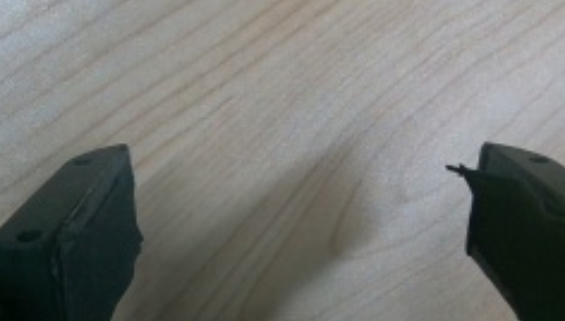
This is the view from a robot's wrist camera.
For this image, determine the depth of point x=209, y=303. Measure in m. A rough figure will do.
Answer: roughly 0.12 m
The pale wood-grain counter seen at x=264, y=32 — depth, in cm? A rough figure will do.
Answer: roughly 12 cm
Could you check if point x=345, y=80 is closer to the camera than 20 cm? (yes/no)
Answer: yes
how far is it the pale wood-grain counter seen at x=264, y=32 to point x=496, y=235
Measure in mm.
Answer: roughly 66 mm
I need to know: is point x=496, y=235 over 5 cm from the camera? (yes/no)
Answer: yes
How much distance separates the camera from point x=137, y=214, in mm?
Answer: roughly 113 mm
